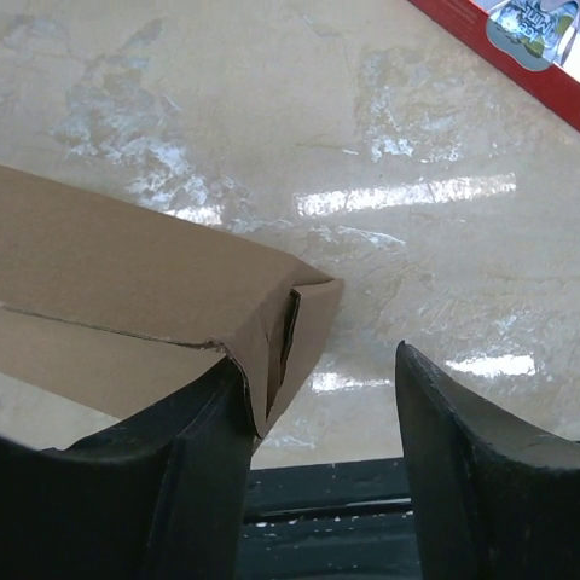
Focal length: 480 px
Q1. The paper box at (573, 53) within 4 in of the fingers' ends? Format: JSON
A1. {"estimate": false}

